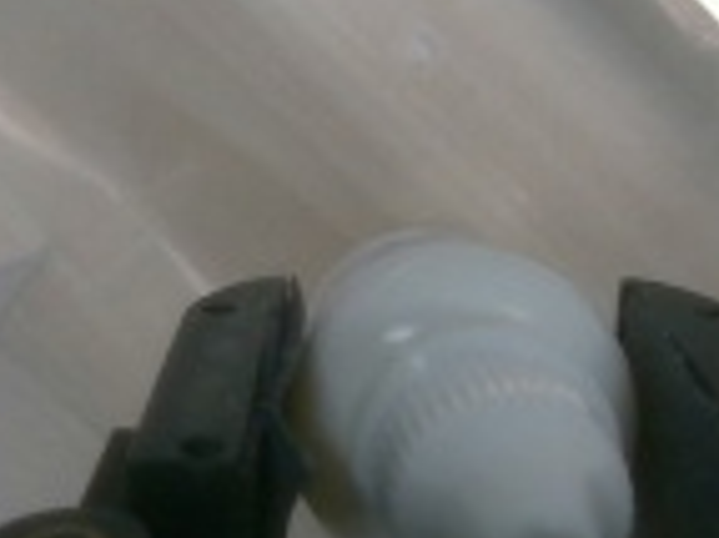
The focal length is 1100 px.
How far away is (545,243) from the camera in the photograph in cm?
14.5

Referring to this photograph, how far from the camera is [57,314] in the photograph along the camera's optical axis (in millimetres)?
151

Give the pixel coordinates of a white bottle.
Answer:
(470, 444)

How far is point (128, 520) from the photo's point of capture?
0.234ft

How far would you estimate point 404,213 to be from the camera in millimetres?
145

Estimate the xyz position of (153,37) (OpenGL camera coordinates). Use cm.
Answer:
(-2.7, 3.0, -14.3)

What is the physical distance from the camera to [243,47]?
0.142 meters

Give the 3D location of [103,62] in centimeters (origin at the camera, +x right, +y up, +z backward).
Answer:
(-3.4, 2.7, -14.4)

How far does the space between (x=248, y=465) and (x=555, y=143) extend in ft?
0.264

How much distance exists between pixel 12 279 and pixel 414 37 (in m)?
0.064

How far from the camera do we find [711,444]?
80mm

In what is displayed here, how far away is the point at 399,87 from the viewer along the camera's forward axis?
142 mm

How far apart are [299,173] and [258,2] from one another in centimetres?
2.3

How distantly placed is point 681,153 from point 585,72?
0.64 inches

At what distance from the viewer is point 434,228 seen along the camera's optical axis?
145 millimetres
